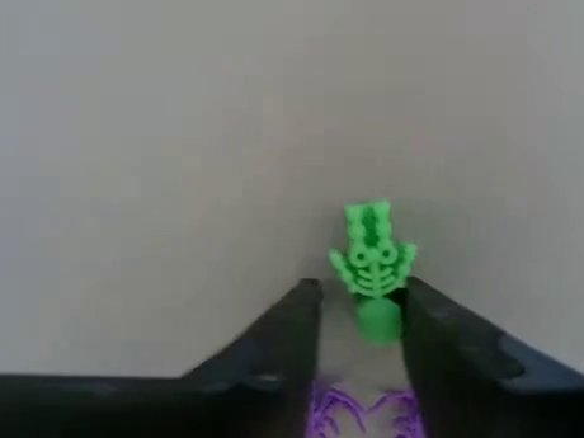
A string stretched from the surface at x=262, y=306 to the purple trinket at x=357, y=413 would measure 4.2 cm.
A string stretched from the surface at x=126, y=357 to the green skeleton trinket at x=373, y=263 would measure 8.0 cm.
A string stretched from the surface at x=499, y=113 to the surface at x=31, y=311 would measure 14.5 cm.
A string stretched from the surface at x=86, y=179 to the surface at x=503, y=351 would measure 11.2 cm.
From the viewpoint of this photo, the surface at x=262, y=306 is 11.8 cm away.
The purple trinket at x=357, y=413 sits 11.7 cm from the camera.
